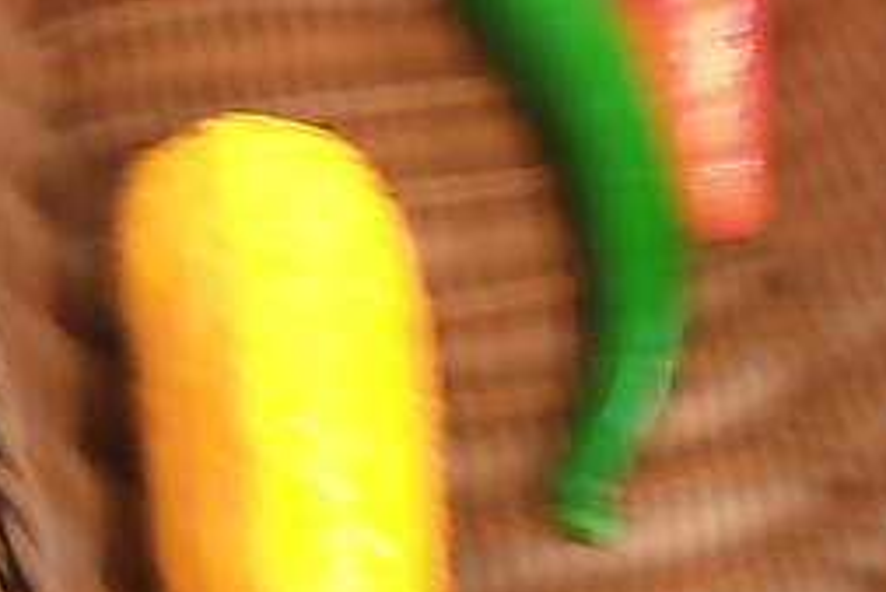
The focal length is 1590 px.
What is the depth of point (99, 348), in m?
0.267
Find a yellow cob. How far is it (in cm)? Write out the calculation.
Position in the image: (271, 288)
Edge pixels: (167, 585), (445, 548)
Apparent span = sqrt((445 - 167)^2 + (585 - 548)^2) = 280 px
Actual span ≈ 4.3 cm
Depth = focal length * actual span / apparent span = 1590 * 4.3 / 280 = 24.4 cm
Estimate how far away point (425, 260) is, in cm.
30.0
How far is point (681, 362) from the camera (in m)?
0.305
